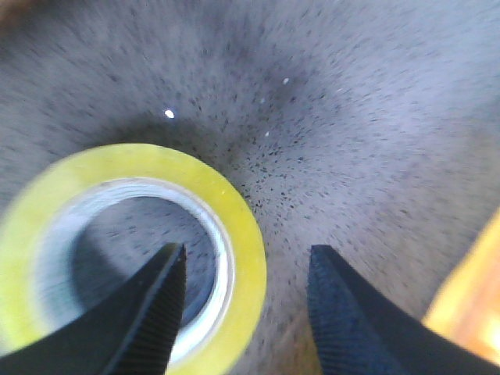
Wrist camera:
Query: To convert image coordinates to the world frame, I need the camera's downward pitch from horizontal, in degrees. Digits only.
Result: 77
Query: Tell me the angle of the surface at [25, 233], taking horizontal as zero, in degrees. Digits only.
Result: 4
